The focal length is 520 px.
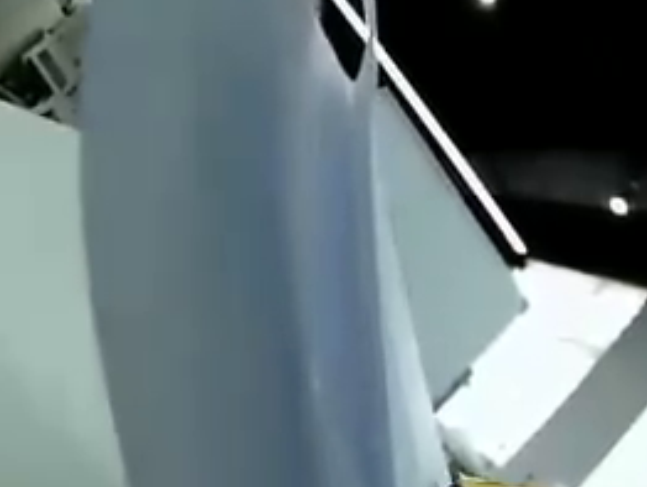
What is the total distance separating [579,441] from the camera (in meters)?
2.861

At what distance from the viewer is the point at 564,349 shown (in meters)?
3.643

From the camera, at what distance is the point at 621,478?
2.419 metres

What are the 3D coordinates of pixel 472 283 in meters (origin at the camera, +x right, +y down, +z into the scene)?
(0.465, 0.125, 1.581)

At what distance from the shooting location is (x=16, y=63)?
3011 mm

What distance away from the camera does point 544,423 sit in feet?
10.425

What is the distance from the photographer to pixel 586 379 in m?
3.239

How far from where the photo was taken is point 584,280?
413.5 centimetres

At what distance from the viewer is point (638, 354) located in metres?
3.057

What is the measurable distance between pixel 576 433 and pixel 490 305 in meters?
1.974

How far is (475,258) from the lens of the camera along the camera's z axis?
1.564 metres

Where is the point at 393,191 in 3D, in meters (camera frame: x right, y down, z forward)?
(0.192, -0.142, 1.420)

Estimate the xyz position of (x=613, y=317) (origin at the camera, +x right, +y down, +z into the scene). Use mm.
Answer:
(2196, 585, 3522)
